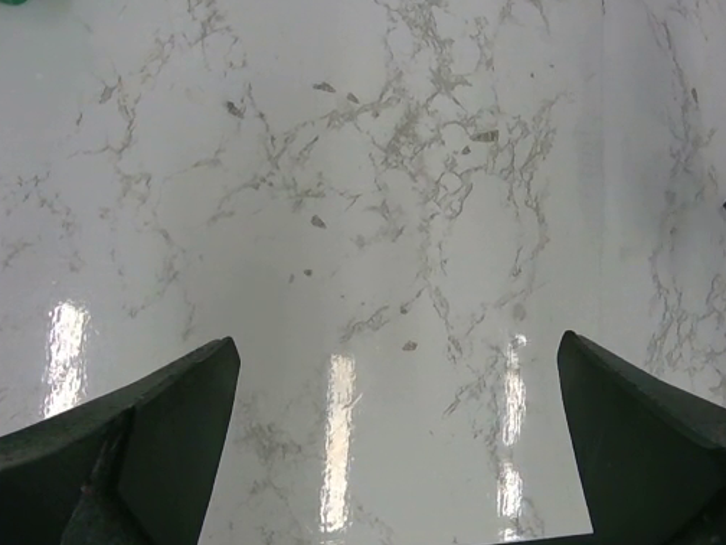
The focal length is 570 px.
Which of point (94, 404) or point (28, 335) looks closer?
point (94, 404)

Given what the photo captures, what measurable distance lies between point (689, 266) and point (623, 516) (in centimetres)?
45.5

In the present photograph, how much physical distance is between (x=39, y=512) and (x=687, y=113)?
0.572 meters

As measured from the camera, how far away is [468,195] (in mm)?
412

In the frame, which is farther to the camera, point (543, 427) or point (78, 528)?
point (543, 427)

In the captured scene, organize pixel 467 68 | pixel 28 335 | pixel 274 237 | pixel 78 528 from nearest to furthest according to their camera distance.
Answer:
pixel 78 528 < pixel 28 335 < pixel 274 237 < pixel 467 68

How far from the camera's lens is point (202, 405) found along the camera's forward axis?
0.125 meters

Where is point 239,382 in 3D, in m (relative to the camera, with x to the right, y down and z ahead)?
(-0.074, 0.067, 0.347)

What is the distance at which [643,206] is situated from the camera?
0.470 m

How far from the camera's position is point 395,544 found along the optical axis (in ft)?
1.220

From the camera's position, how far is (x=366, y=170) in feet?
1.268

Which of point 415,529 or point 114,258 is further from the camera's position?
point 415,529

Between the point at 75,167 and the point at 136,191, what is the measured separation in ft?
0.109

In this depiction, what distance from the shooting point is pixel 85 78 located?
0.333 metres

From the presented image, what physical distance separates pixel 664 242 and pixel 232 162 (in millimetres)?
366

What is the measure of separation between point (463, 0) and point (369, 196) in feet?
0.574

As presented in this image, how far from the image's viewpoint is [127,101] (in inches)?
13.36

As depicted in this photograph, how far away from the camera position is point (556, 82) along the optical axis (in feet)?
1.473

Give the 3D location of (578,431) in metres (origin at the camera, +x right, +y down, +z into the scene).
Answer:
(0.050, 0.037, 0.128)

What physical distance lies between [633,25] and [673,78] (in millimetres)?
62

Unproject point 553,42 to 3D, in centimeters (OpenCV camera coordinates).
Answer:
(15.6, -18.8, 45.1)

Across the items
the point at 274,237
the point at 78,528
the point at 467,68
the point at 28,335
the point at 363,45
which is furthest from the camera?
the point at 467,68

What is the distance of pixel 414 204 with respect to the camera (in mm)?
396
